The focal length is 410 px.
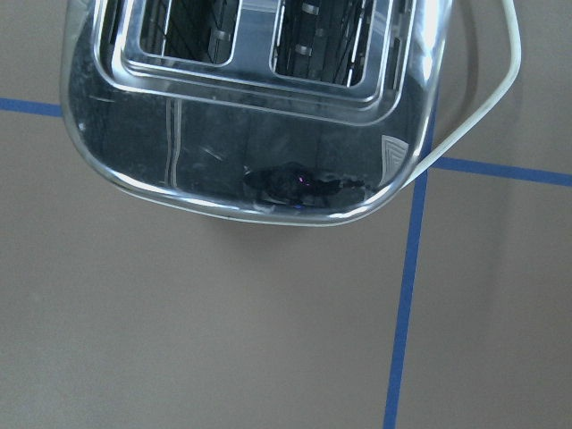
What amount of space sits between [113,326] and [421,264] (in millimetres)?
262

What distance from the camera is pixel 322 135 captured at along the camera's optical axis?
0.16 metres

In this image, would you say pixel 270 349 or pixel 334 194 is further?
pixel 270 349

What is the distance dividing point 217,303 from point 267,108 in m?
0.22

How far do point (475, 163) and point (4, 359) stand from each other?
428mm

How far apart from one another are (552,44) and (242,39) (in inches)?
12.36

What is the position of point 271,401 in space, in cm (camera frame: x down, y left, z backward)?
(15.5, 1.2, -34.6)

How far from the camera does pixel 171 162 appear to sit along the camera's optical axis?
164mm

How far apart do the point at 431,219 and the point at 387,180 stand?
0.656 feet

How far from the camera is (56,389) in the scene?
1.135 ft

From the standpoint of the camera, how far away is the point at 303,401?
346mm

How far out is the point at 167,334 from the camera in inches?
13.63

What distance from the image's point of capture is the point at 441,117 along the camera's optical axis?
0.35 meters

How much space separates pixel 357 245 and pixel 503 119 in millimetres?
163

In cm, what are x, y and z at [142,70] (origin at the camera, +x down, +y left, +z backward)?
(-5.8, 5.7, -16.4)

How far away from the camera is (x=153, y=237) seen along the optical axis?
347 mm

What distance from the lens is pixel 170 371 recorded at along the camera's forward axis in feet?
1.14

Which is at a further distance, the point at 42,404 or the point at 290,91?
the point at 42,404

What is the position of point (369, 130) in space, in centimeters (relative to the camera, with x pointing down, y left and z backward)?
(-3.4, -3.3, -16.4)

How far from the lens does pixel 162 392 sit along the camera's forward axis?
0.35 m

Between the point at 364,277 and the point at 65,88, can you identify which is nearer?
the point at 65,88
